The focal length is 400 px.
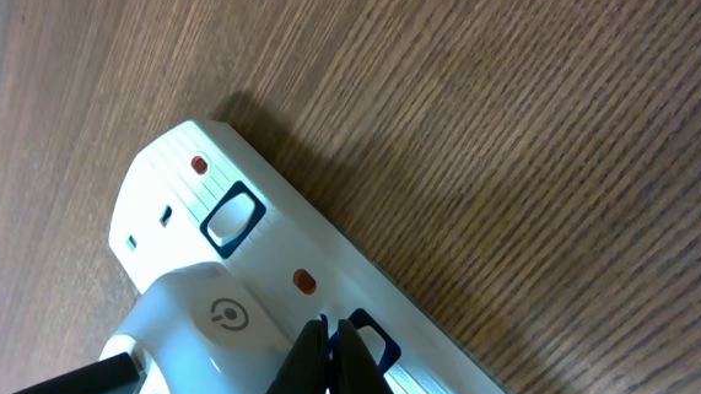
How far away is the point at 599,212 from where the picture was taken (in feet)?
0.30

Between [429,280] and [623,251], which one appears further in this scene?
[429,280]

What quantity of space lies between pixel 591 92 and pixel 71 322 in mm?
282

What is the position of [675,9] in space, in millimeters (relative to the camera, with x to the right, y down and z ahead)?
(67, -39, 84)

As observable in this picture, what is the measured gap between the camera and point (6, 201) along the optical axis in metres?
0.28

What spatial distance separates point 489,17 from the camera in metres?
0.10

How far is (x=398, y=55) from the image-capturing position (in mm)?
115

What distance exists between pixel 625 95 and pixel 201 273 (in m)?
0.11

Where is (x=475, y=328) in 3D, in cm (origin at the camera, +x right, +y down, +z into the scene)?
(3.3, 3.5, 10.8)

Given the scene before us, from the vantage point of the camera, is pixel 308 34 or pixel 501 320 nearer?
pixel 501 320

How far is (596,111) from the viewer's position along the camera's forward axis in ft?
0.30

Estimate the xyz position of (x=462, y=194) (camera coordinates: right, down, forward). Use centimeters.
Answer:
(3.0, -0.1, 10.8)

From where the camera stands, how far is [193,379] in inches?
3.19

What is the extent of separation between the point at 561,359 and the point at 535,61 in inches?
2.83

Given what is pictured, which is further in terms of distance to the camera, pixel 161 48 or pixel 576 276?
pixel 161 48

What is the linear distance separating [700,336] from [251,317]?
3.81 inches

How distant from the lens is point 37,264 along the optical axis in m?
0.25

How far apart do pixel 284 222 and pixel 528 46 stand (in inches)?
3.12

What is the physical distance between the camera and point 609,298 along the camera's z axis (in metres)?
0.09

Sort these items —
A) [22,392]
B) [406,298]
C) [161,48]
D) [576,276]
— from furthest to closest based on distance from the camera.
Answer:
[161,48]
[406,298]
[576,276]
[22,392]

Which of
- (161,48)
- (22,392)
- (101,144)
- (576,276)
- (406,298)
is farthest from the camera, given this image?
(101,144)

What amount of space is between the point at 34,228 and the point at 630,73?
1.051ft

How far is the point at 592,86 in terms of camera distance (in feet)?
0.30
